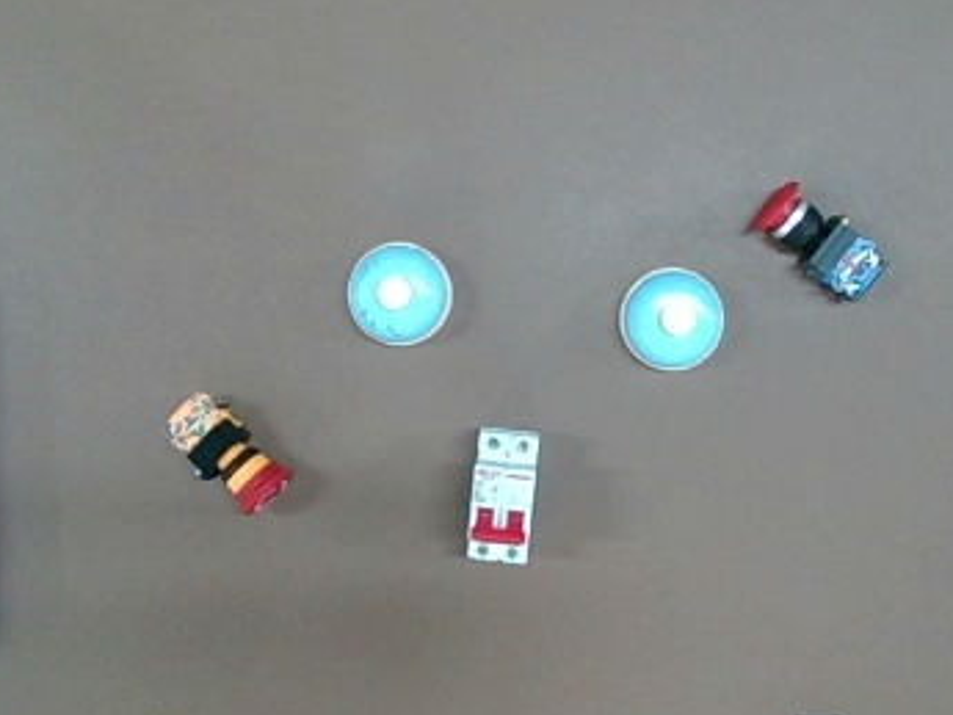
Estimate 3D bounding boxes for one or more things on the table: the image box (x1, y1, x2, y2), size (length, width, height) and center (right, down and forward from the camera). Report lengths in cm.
- white circuit breaker: [467, 428, 539, 563], [7.3, 3.6, 6.6], [1.7, 8.1, 64.1] cm
- light blue round disc: [619, 268, 724, 370], [5.9, 5.7, 3.9], [11.6, -2.5, 64.4] cm
- light blue round disc: [348, 243, 453, 345], [5.9, 5.9, 3.4], [-4.6, -3.7, 65.7] cm

